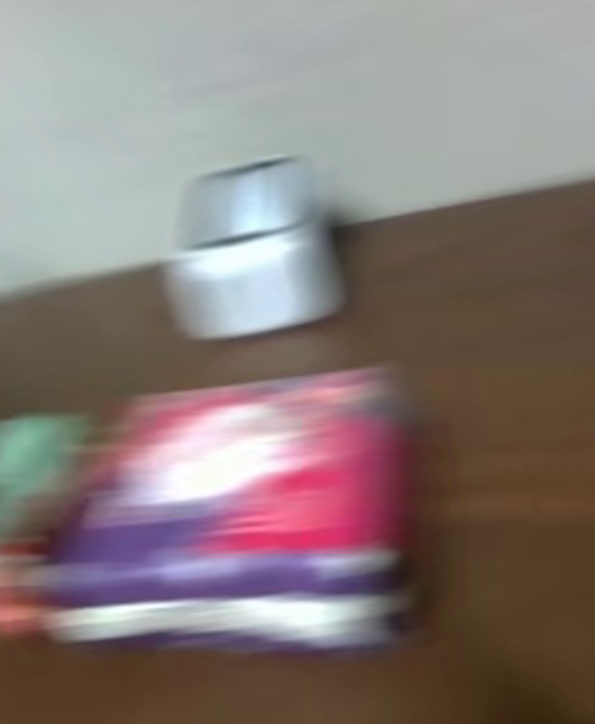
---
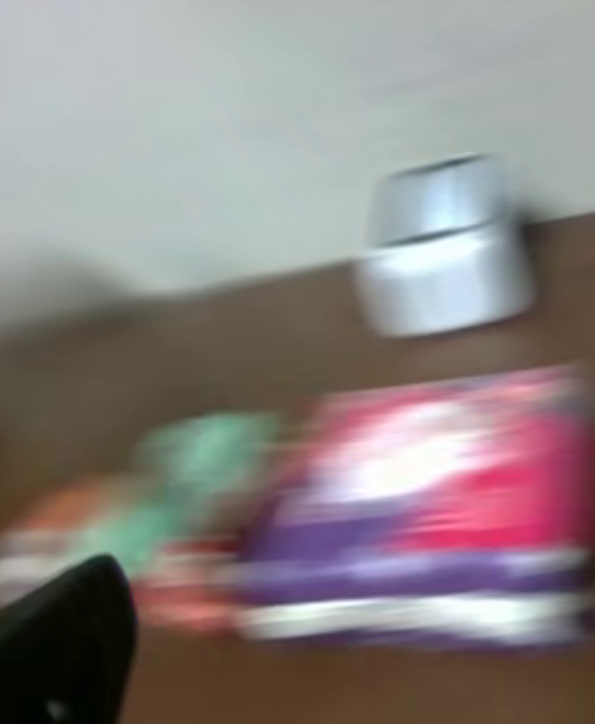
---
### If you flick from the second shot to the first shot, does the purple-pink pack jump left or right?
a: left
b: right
a

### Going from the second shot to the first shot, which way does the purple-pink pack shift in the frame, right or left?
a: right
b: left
b

